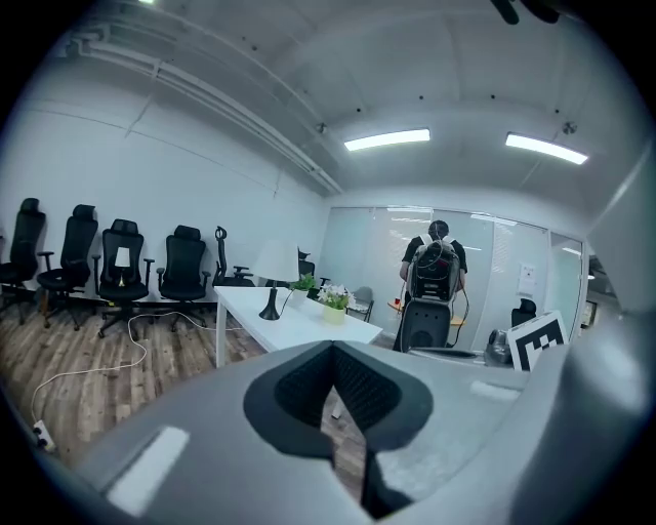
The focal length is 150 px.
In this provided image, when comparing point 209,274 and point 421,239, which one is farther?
point 209,274

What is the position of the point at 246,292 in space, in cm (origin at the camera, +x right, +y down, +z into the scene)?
(-53.1, 18.7, 91.3)

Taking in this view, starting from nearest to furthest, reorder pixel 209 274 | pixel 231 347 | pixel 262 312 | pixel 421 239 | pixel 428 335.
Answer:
pixel 262 312, pixel 428 335, pixel 421 239, pixel 231 347, pixel 209 274

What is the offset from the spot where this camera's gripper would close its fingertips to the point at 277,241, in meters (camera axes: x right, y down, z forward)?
(-0.223, -0.144, 0.504)

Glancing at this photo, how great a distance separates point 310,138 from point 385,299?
333.4cm

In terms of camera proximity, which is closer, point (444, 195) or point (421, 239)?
point (421, 239)

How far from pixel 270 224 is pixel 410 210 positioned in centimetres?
247.5

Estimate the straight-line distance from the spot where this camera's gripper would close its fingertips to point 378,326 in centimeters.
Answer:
276.9

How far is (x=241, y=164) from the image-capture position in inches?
76.97

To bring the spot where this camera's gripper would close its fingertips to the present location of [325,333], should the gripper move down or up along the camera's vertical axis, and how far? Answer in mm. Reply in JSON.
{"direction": "down", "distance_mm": 254}

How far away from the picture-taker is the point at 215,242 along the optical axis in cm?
190.2

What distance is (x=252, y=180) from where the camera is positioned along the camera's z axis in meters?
2.175

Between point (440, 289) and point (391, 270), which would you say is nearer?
point (440, 289)

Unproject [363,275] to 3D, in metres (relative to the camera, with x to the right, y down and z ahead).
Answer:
(0.631, 0.220, 2.833)

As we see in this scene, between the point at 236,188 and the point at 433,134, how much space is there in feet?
10.810

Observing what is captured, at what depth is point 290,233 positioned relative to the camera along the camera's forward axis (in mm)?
2961

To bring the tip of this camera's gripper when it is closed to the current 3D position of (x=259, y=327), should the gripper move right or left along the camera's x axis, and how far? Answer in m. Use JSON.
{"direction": "left", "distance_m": 0.279}

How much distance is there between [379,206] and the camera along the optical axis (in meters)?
2.771

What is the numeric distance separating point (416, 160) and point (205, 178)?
347.1cm

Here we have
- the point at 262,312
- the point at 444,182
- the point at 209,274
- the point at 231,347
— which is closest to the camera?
the point at 262,312

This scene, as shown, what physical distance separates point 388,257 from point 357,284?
0.770 metres

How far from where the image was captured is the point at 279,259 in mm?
600

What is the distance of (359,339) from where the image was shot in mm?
639

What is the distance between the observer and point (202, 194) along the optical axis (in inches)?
63.96

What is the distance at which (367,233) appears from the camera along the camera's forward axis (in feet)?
9.475

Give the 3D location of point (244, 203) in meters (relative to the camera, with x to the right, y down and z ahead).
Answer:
(-1.327, -0.940, 2.151)

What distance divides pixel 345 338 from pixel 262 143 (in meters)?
3.085
